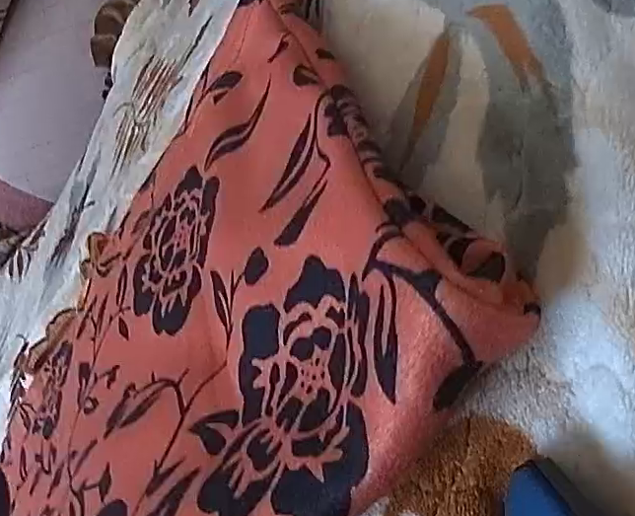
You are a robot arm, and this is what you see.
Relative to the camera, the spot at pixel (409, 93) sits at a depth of 188 millimetres.
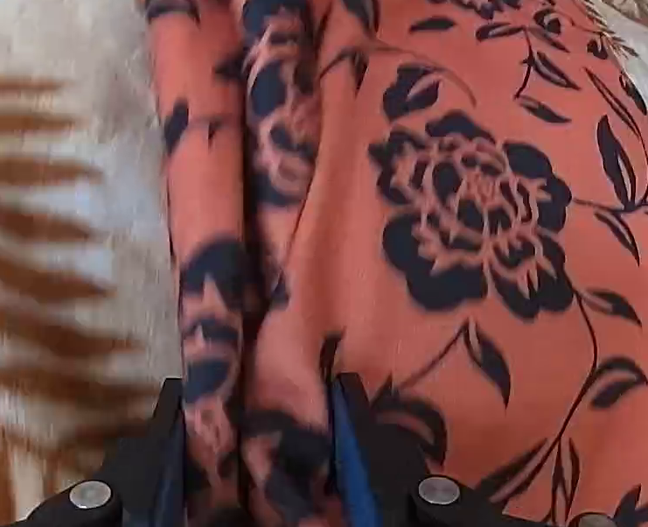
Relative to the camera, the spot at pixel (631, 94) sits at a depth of 218 millimetres.
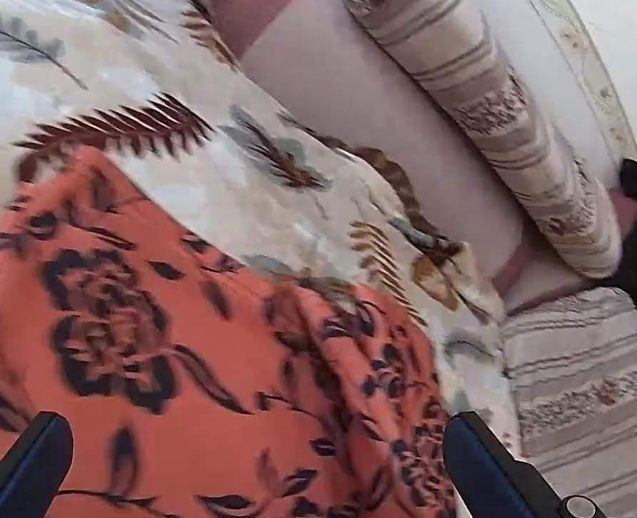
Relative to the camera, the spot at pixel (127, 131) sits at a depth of 299 millimetres.
